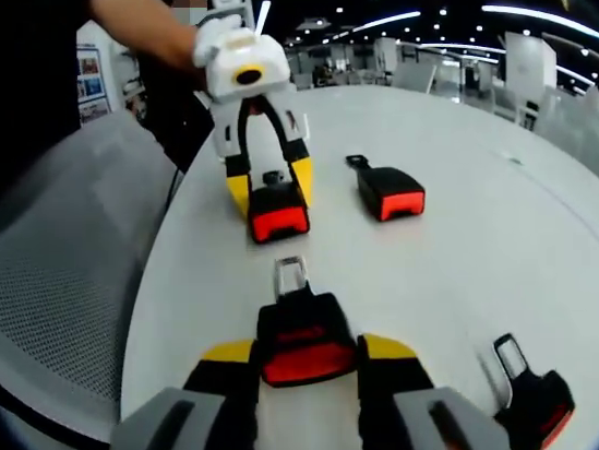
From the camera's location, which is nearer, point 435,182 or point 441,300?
point 441,300

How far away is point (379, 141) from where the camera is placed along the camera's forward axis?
383 mm

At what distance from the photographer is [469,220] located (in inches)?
7.37

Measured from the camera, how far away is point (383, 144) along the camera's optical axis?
36.7 cm

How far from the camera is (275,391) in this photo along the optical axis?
0.338 feet

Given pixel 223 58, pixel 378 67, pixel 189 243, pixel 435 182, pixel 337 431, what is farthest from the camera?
pixel 378 67

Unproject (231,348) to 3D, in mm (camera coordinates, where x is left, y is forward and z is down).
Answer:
(31, 90, 55)

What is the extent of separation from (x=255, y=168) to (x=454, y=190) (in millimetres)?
284

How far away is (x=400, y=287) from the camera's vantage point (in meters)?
0.14

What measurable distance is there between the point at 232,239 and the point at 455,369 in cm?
21.1

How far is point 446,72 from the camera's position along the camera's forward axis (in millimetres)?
4045

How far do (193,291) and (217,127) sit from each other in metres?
0.15

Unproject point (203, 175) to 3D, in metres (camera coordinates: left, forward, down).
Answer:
(0.167, 0.372, -0.088)

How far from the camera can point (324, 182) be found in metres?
0.28

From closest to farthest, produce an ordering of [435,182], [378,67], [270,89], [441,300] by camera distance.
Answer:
[441,300] < [270,89] < [435,182] < [378,67]

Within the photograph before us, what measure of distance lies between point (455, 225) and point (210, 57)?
0.28 m

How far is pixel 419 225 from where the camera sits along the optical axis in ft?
0.63

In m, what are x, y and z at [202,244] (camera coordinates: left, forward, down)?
(0.098, 0.218, 0.018)

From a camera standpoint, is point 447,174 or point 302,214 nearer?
point 302,214

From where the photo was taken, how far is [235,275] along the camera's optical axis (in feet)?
0.59

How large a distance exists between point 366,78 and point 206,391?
18.993 ft

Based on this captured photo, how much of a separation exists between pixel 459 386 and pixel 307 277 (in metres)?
0.13

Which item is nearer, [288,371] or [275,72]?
[288,371]
